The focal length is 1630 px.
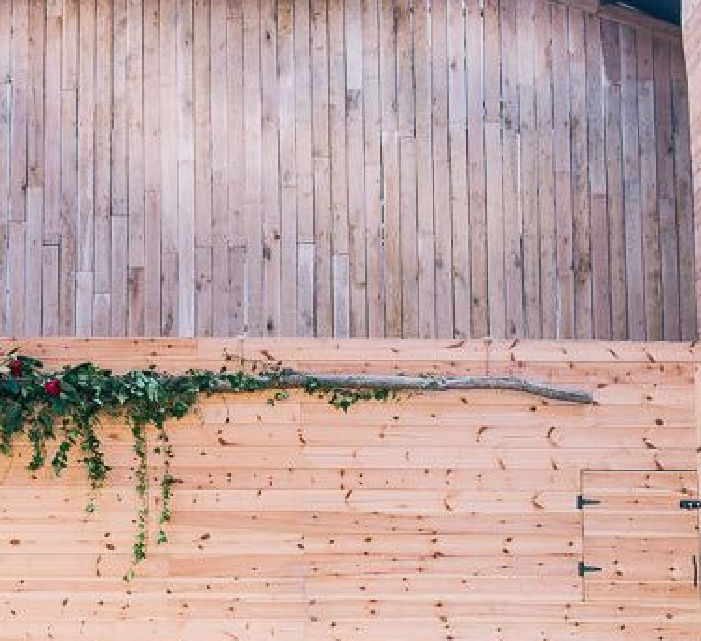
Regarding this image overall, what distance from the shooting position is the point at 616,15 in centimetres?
1408

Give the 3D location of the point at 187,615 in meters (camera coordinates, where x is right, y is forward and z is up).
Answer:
(-0.92, 9.13, -1.66)

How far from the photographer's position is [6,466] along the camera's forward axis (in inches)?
368

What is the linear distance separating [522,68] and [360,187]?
1748mm

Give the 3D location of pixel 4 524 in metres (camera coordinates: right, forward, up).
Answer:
(-1.95, 9.24, -1.15)

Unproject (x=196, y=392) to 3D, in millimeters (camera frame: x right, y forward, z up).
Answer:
(-875, 9335, -411)

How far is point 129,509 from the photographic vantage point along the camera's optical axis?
9.26m

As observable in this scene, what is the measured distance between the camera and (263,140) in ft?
45.0

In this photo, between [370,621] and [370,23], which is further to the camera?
[370,23]

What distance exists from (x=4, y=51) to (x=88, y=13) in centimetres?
76

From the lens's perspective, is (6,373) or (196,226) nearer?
(6,373)

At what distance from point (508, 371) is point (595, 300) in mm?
4246

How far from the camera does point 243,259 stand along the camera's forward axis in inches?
530

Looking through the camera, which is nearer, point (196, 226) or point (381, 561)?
point (381, 561)

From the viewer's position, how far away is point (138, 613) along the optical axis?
912 cm

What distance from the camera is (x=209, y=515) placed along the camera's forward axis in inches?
365

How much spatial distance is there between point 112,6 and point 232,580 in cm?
644

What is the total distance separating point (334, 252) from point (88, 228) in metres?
2.02

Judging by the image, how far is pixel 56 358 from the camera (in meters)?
9.49

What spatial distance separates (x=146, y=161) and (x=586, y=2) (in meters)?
3.99

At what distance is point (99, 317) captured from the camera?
43.8ft
